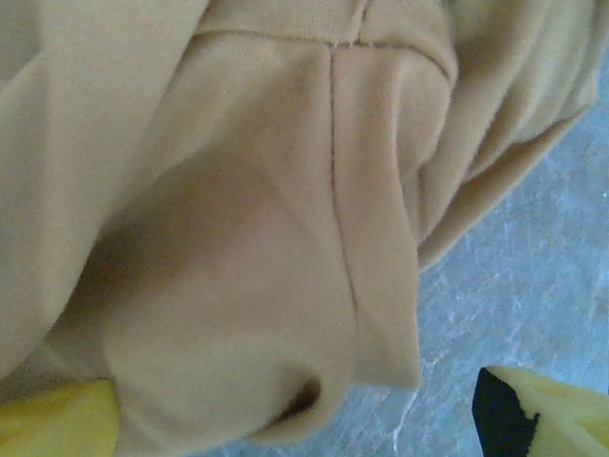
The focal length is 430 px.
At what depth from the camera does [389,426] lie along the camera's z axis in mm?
208

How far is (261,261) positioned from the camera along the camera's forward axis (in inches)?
3.47

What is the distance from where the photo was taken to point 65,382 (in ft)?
0.281

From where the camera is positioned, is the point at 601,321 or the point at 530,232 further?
the point at 601,321

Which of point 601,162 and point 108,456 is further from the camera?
point 601,162

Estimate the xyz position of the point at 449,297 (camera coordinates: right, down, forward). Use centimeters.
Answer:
(7.9, 3.8, 23.8)

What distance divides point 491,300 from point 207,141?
23.8 cm

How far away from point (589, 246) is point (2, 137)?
1.434 ft

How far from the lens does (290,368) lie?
9.1 cm

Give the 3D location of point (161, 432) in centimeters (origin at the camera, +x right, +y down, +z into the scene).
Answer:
(-3.2, 4.5, 9.4)

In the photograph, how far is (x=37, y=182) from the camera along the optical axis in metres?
0.067

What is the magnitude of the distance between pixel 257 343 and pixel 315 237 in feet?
0.080

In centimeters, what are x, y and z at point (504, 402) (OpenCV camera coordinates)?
(3.7, 3.2, 8.1)

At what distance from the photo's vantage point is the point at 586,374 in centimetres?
40.0

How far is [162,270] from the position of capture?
87mm

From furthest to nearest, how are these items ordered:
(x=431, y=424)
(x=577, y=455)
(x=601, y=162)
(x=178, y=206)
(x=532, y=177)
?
1. (x=601, y=162)
2. (x=532, y=177)
3. (x=431, y=424)
4. (x=178, y=206)
5. (x=577, y=455)

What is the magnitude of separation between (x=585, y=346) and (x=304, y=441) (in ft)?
1.099

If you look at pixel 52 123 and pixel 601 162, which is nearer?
pixel 52 123

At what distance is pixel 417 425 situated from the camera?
224 millimetres

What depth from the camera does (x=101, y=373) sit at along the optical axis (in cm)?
8.5

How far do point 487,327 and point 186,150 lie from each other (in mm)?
241

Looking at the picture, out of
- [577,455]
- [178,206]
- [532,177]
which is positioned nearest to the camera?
[577,455]

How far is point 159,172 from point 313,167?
0.030 m
